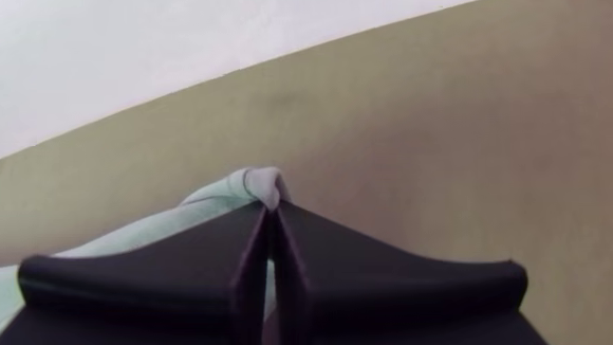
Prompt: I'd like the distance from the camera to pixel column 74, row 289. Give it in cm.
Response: I'd say 4 cm.

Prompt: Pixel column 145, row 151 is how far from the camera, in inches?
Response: 8 in or so.

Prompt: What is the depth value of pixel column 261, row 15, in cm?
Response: Approximately 23 cm.

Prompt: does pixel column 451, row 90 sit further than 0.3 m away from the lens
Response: Nope.

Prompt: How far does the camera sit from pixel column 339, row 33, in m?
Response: That's 0.25 m.

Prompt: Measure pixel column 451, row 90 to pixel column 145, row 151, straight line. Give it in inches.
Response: About 7 in.

